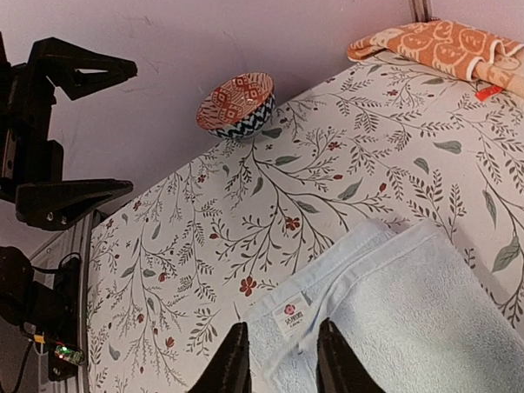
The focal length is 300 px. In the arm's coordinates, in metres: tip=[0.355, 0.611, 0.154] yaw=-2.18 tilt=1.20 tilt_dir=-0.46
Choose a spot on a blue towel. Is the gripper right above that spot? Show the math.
Blue towel: at (412, 310)
Going straight down, the gripper lands at: (350, 365)
Offset right in the image ~ 0.051 m
Offset up in the image ~ 0.028 m
Image right, in the arm's axes = (cos(yaw), sin(yaw)) = (cos(-2.18), sin(-2.18)) = (-0.572, -0.820)
Image up, in the arm's axes = (-sin(yaw), cos(yaw)) = (0.820, -0.572)
Move = offset right * image right + offset up * image up = 0.051 * (-0.572, -0.820) + 0.028 * (0.820, -0.572) = (-0.006, -0.058) m
New position = tip + move = (0.355, 0.611) + (-0.006, -0.058) = (0.349, 0.553) m
Length of the move = sqrt((-0.006)**2 + (-0.058)**2) = 0.058 m
Lined up (within 0.02 m)? 0.058 >= 0.02, so no
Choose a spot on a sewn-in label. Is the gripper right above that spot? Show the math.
Sewn-in label: at (290, 314)
Going straight down, the gripper lands at: (350, 365)
Offset right in the image ~ -0.045 m
Offset up in the image ~ 0.048 m
Image right, in the arm's axes = (cos(yaw), sin(yaw)) = (cos(-2.18), sin(-2.18)) = (-0.572, -0.820)
Image up, in the arm's axes = (-sin(yaw), cos(yaw)) = (0.820, -0.572)
Move = offset right * image right + offset up * image up = -0.045 * (-0.572, -0.820) + 0.048 * (0.820, -0.572) = (0.065, 0.009) m
New position = tip + move = (0.355, 0.611) + (0.065, 0.009) = (0.420, 0.620) m
Length of the move = sqrt(0.065**2 + 0.009**2) = 0.066 m
Lined up (within 0.02 m)? 0.066 >= 0.02, so no
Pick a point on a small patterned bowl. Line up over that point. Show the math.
Small patterned bowl: at (238, 108)
Going straight down, the gripper lands at: (350, 365)
Offset right in the image ~ -0.109 m
Offset up in the image ~ 0.353 m
Image right, in the arm's axes = (cos(yaw), sin(yaw)) = (cos(-2.18), sin(-2.18)) = (-0.572, -0.820)
Image up, in the arm's axes = (-sin(yaw), cos(yaw)) = (0.820, -0.572)
Move = offset right * image right + offset up * image up = -0.109 * (-0.572, -0.820) + 0.353 * (0.820, -0.572) = (0.352, -0.113) m
New position = tip + move = (0.355, 0.611) + (0.352, -0.113) = (0.707, 0.498) m
Length of the move = sqrt(0.352**2 + (-0.113)**2) = 0.370 m
Lined up before the move (within 0.02 m)? 0.370 >= 0.02, so no
